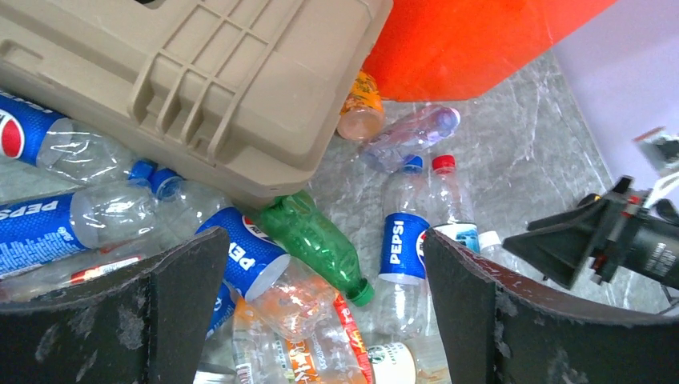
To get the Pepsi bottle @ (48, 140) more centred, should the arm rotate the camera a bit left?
yes
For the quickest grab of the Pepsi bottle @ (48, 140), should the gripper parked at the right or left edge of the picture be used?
left
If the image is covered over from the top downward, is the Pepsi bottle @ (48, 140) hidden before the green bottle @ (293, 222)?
yes
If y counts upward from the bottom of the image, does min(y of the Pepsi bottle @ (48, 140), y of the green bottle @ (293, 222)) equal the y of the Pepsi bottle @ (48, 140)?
no
